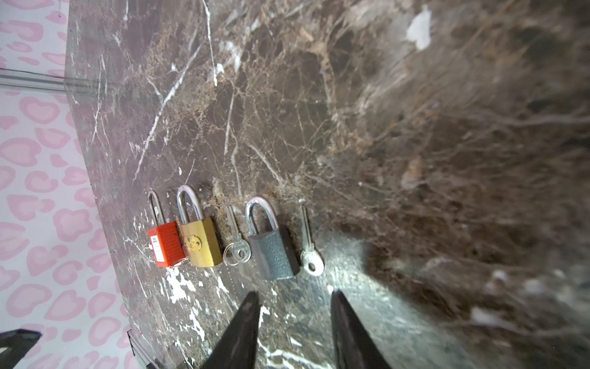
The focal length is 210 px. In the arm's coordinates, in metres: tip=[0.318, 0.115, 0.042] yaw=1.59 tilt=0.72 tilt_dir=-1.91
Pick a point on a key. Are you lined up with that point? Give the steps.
Key: pixel (312, 262)
Spot straight below the gripper: (326, 268)
Error right in the picture ~ -0.009 m
Error up in the picture ~ 0.000 m
Picture right, in the arm's axes = (cos(yaw), sin(yaw)) = (cos(1.59), sin(1.59)) = (-0.019, 1.000)
Picture up, in the arm's axes = (-sin(yaw), cos(yaw)) = (-1.000, -0.019)
Move = error right * picture right + error up * picture up = -0.009 * (-0.019, 1.000) + 0.000 * (-1.000, -0.019) = (0.000, -0.009) m
Goal = tip + move = (0.318, 0.115) + (0.000, -0.009) = (0.318, 0.106) m
Length of the move = sqrt(0.000**2 + (-0.009)**2) = 0.009 m
Lined up (within 0.02 m)? 0.009 < 0.02, so yes
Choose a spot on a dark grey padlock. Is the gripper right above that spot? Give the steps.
Dark grey padlock: pixel (273, 251)
Spot straight below the gripper: (326, 268)
Error right in the picture ~ -0.030 m
Error up in the picture ~ 0.005 m
Picture right, in the arm's axes = (cos(yaw), sin(yaw)) = (cos(1.59), sin(1.59)) = (-0.019, 1.000)
Picture up, in the arm's axes = (-sin(yaw), cos(yaw)) = (-1.000, -0.019)
Move = error right * picture right + error up * picture up = -0.030 * (-0.019, 1.000) + 0.005 * (-1.000, -0.019) = (-0.004, -0.030) m
Goal = tip + move = (0.318, 0.115) + (-0.004, -0.030) = (0.314, 0.085) m
Length of the move = sqrt((-0.004)**2 + (-0.030)**2) = 0.030 m
Lined up (within 0.02 m)? 0.030 >= 0.02, so no
